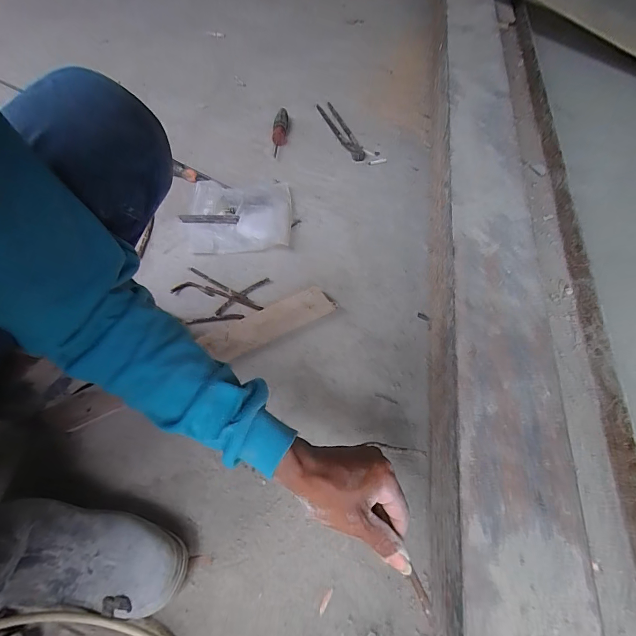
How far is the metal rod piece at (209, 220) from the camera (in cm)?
72.6
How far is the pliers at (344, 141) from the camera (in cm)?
87.6
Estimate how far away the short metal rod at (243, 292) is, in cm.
64.5
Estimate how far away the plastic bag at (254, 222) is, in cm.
71.9
